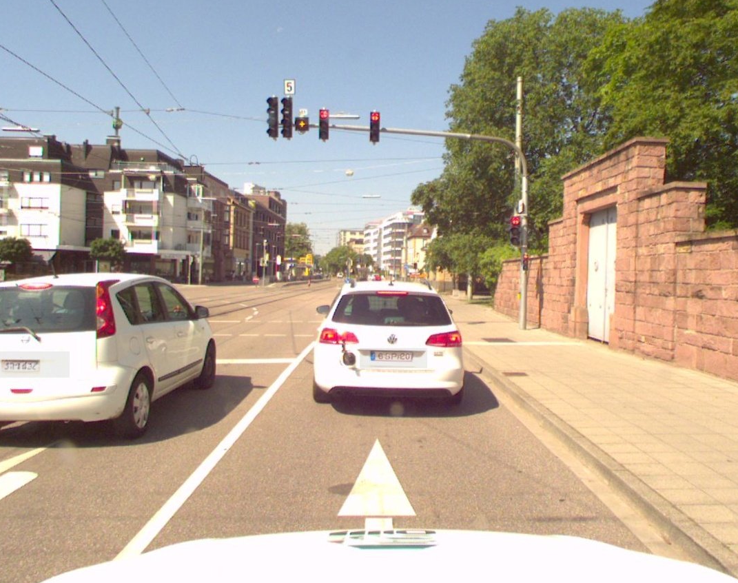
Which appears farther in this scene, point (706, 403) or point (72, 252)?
point (72, 252)

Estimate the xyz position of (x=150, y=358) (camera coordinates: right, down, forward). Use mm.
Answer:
(-2157, 638, 6607)

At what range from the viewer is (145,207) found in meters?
75.2

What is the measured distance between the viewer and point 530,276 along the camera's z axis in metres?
20.7

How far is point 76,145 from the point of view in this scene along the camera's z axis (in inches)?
2987

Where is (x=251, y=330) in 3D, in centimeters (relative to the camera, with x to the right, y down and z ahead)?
(-309, 98, 1746)

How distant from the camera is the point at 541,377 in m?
9.17

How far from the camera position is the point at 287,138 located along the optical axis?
18.4 meters

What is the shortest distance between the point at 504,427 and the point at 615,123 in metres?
14.6

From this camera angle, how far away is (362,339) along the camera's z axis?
287 inches

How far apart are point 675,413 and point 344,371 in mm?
3386

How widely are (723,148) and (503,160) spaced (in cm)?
1570

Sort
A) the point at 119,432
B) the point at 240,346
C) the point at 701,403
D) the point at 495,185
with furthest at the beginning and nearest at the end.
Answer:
the point at 495,185 → the point at 240,346 → the point at 701,403 → the point at 119,432

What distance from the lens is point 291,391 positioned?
28.1 feet

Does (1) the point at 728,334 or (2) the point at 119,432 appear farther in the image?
(1) the point at 728,334

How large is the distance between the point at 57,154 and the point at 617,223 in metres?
74.6

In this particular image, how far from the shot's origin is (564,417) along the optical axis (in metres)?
6.56

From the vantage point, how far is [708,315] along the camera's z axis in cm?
950

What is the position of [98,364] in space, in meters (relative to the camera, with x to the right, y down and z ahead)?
(-2.38, 0.63, 5.92)

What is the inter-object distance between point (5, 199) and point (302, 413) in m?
72.6

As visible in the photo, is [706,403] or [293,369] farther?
[293,369]

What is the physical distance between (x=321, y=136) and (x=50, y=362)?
13.5 meters

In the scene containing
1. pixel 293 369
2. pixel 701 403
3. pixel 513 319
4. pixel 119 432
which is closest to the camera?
pixel 119 432
